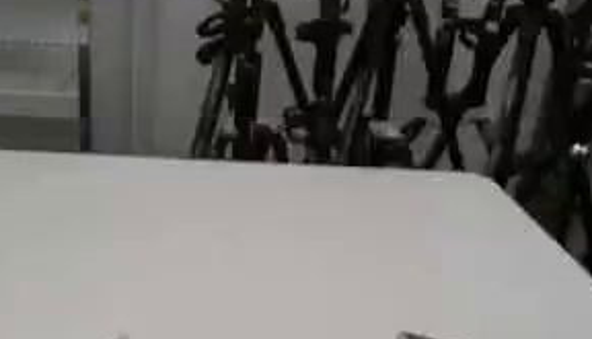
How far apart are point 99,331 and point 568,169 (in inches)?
39.95

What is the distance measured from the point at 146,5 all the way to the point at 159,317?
1231 mm

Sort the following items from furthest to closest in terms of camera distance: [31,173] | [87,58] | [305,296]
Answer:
1. [87,58]
2. [31,173]
3. [305,296]

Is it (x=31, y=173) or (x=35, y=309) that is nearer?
(x=35, y=309)

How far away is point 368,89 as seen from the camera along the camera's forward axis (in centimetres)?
128.2

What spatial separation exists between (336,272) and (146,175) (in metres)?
0.230

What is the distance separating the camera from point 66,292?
42.4cm

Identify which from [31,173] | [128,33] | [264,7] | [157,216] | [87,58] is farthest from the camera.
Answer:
[128,33]

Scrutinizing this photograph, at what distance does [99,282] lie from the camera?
1.442 ft

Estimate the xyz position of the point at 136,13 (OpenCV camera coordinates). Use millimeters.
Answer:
(-356, -344, 1512)

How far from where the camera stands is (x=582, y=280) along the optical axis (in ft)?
1.677

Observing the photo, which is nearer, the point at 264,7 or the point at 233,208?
the point at 233,208

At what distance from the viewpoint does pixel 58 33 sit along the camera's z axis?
4.632 feet

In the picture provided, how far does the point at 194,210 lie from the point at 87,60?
1.635ft

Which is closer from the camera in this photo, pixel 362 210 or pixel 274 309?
pixel 274 309

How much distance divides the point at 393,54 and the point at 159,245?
0.889m

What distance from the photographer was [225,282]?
456 mm

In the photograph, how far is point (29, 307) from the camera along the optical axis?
0.405 metres

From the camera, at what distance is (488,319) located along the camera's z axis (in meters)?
0.446

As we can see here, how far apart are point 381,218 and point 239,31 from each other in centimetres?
62.8

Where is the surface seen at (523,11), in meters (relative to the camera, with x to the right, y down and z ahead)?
(0.413, -0.288, 1.295)

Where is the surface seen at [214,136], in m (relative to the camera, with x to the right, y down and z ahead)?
(-0.150, -0.058, 1.237)

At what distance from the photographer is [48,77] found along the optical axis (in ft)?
3.930
